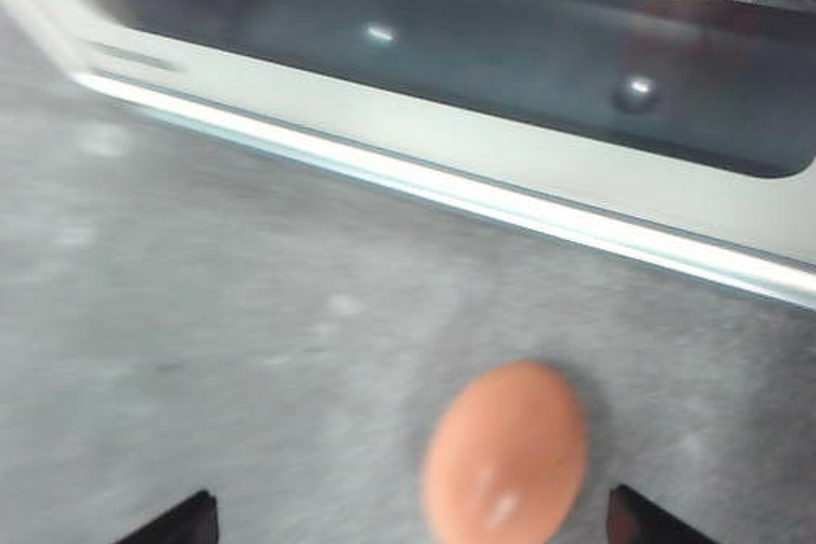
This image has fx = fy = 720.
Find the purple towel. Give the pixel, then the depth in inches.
I don't see a purple towel.
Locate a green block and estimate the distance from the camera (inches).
I can't spot any green block.
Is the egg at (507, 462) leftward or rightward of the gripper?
right
